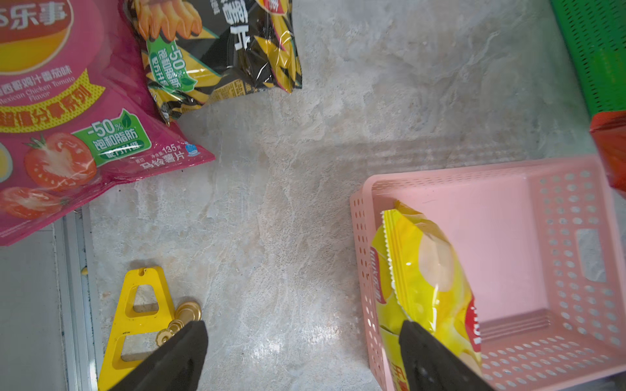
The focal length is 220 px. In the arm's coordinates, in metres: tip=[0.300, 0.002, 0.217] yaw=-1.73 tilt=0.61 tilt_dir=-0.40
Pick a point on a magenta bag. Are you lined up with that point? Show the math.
Magenta bag: at (61, 118)
Where the gripper would land if lowered straight down: (280, 263)
Error right in the picture ≈ -0.205 m
Error up in the picture ≈ 0.140 m
Picture right, in the arm's axes = (cos(yaw), sin(yaw)) = (cos(-1.73), sin(-1.73)) = (-0.159, -0.987)
Picture up, in the arm's axes = (-sin(yaw), cos(yaw)) = (0.987, -0.159)
Move = error right × picture right + error up × picture up = -0.205 × (-0.159, -0.987) + 0.140 × (0.987, -0.159) = (0.171, 0.180) m
Goal = tip + move = (0.300, 0.002) + (0.171, 0.180) = (0.471, 0.182) m
Length of the move = √(0.171² + 0.180²) = 0.248 m
Lined up (within 0.02 m)? 0.248 ≥ 0.02, so no
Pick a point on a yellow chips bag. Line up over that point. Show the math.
Yellow chips bag: at (426, 281)
Where the gripper would land if lowered straight down: (280, 263)
Error right in the picture ≈ 0.089 m
Error up in the picture ≈ 0.008 m (measured in the arm's xy plane; from this camera angle, the point appears below the landing spot)
Picture right, in the arm's axes = (cos(yaw), sin(yaw)) = (cos(-1.73), sin(-1.73)) = (-0.159, -0.987)
Picture up, in the arm's axes = (-sin(yaw), cos(yaw)) = (0.987, -0.159)
Move = error right × picture right + error up × picture up = 0.089 × (-0.159, -0.987) + 0.008 × (0.987, -0.159) = (-0.006, -0.089) m
Goal = tip + move = (0.300, 0.002) + (-0.006, -0.089) = (0.294, -0.087) m
Length of the move = √((-0.006)² + (-0.089)²) = 0.089 m
Lined up before the move (within 0.02 m)? 0.089 ≥ 0.02, so no
